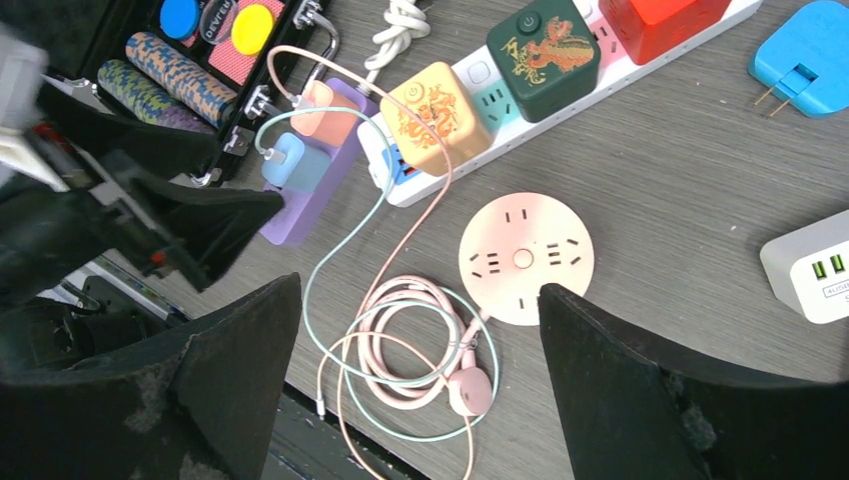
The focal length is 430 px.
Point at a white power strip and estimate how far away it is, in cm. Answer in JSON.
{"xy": [476, 70], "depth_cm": 34.0}
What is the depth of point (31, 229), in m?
0.23
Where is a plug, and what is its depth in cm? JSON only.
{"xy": [544, 49], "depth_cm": 26.5}
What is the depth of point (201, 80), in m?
0.42
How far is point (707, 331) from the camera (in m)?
0.31
